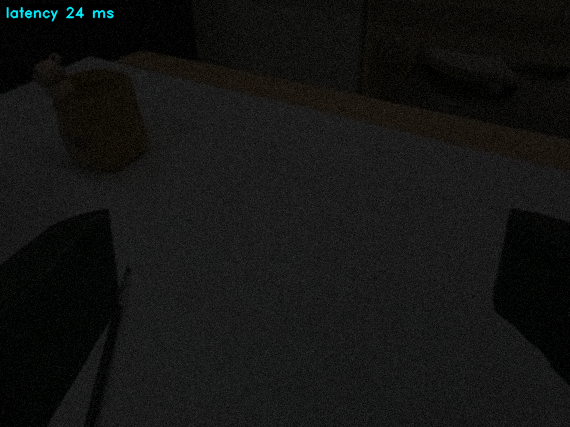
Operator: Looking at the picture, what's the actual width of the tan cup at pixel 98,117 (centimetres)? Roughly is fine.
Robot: Somewhere near 8 centimetres.
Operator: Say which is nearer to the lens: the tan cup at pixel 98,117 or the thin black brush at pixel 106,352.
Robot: I'd say the thin black brush.
